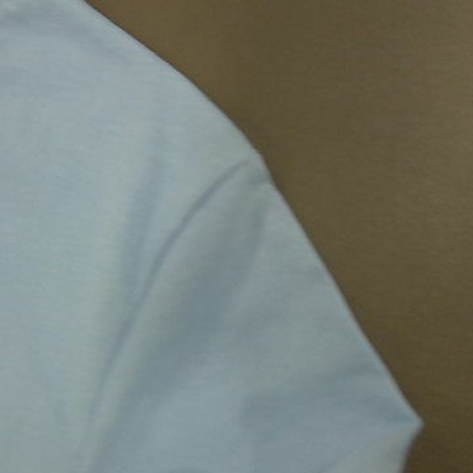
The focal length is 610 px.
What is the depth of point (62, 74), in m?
0.27
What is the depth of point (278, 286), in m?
0.23
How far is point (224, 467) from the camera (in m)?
0.21
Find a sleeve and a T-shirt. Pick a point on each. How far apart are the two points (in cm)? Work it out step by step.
Sleeve: at (254, 418), depth ≈ 21.7 cm
T-shirt: at (80, 349), depth ≈ 24.3 cm
Difference across the image ≈ 7.1 cm
Depth difference = 24.3 − 21.7 = 2.6 cm
Distance = √(difference across the image² + depth difference²) = √(7.1² + 2.6²) = 7.6 cm
